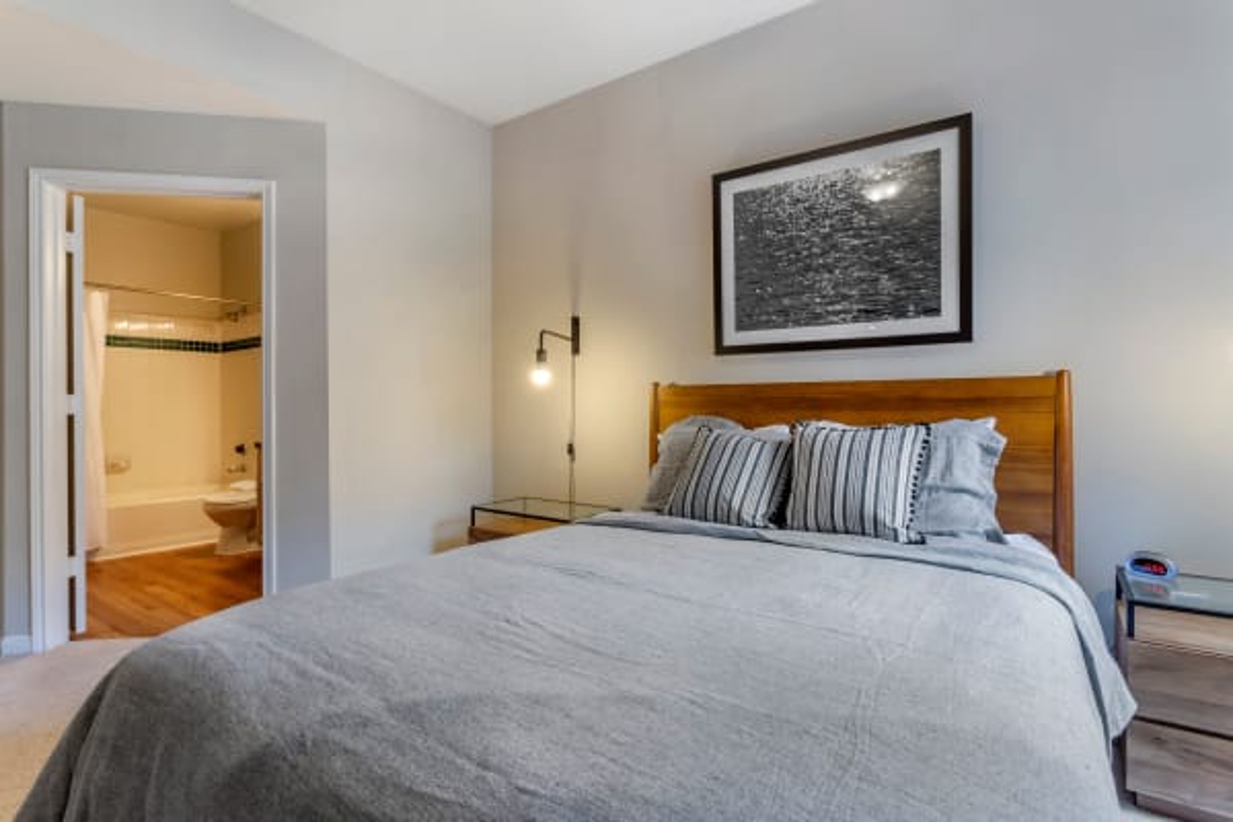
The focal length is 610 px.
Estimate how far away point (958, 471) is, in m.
1.878
